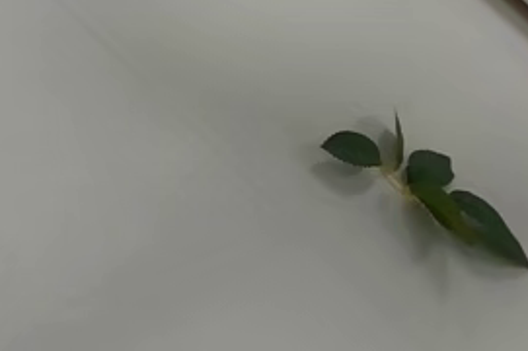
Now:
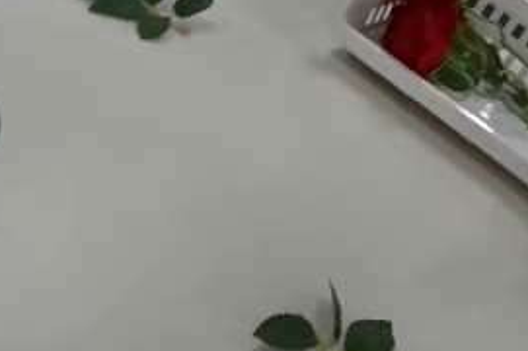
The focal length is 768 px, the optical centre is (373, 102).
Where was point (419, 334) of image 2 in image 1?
[477, 171]
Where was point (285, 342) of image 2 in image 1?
[352, 157]
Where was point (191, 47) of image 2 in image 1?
out of view
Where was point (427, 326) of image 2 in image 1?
[485, 167]
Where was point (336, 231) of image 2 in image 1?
[399, 69]
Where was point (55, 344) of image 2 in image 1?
[133, 130]
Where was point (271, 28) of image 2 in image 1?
out of view
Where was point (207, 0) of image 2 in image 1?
out of view
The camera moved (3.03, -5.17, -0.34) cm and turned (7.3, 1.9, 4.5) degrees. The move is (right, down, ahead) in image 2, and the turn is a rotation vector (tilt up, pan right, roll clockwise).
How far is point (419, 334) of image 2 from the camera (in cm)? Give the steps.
Same point in image 1: (477, 171)
Lens distortion: small
With the camera's turn undone = (477, 171) rotated by (-7.3, -1.9, -4.5) degrees = (462, 263)
Parallax in y = 263 − 334 = -71 px
Pixels from centre = 263 − 102 = 161 px
Depth = (focal length × move down − pixels from centre × move ahead) ÷ parallax = (768 × (-5.17) − 161 × (-0.34)) ÷ (-71) = (-3970.56 − (-54.74)) ÷ (-71) = -3915.82 ÷ (-71) = 55.2 cm
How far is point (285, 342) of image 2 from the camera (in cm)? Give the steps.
Same point in image 1: (352, 157)
Lens distortion: small
With the camera's turn undone = (352, 157) rotated by (-7.3, -1.9, -4.5) degrees = (334, 259)
Parallax in y = 259 − 342 = -83 px
Pixels from centre = 259 − 102 = 157 px
Depth = (focal length × move down − pixels from centre × move ahead) ÷ parallax = (768 × (-5.17) − 157 × (-0.34)) ÷ (-83) = (-3970.56 − (-53.38)) ÷ (-83) = -3917.18 ÷ (-83) = 47.2 cm
